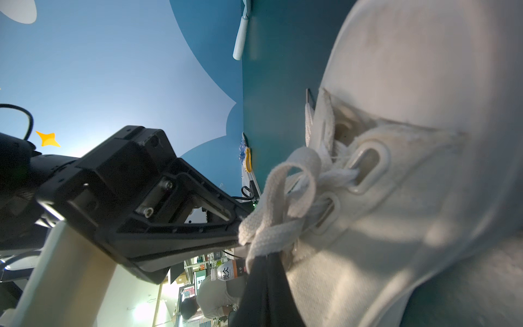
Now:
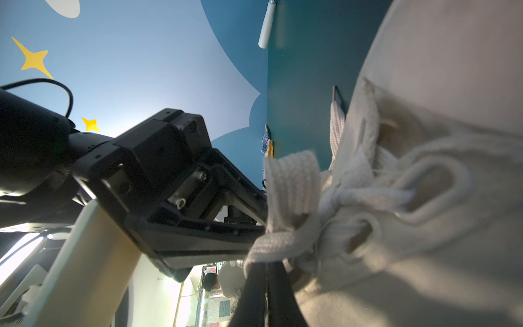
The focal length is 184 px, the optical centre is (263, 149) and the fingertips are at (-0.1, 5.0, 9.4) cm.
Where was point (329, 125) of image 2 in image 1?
[304, 125]
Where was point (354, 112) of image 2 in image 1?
[318, 115]
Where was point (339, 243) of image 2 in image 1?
[311, 220]
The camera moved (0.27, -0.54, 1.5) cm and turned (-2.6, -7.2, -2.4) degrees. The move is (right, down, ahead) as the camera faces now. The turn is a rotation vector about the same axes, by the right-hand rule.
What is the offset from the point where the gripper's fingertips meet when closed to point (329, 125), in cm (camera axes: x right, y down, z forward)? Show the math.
In image 1: (304, 125)
Lens distortion: small
Corrected for the turn = (304, 125) rotated by (2.6, 7.2, 2.4) degrees = (331, 118)
Disparity in y = 118 - 125 = -7 px, too small to triangulate
Depth ≈ 20.3 cm
Right of the camera = (x - centre x) · depth / focal length = (329 - 263) · 20.3 / 184 = 7.3 cm
Down from the camera = (y - centre y) · depth / focal length = (125 - 149) · 20.3 / 184 = -2.6 cm
Offset = (right, down, depth) - fingertips = (7.3, -2.6, 20.3) - (-0.1, 5.0, 9.4) = (7.4, -7.6, 10.9) cm
Between the fingers? no
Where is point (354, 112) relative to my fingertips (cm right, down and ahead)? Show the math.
In image 1: (318, 115)
Lens distortion: small
Corrected for the turn = (318, 115) rotated by (2.6, 7.2, 2.4) degrees = (347, 107)
Disparity in x = 347 - 354 = -7 px, too small to triangulate
Depth ≈ 8.7 cm
Right of the camera = (x - centre x) · depth / focal length = (354 - 263) · 8.7 / 184 = 4.3 cm
Down from the camera = (y - centre y) · depth / focal length = (112 - 149) · 8.7 / 184 = -1.7 cm
Offset = (right, down, depth) - fingertips = (4.3, -1.7, 8.7) - (-0.1, 5.0, 9.4) = (4.4, -6.7, -0.7) cm
Between the fingers? no
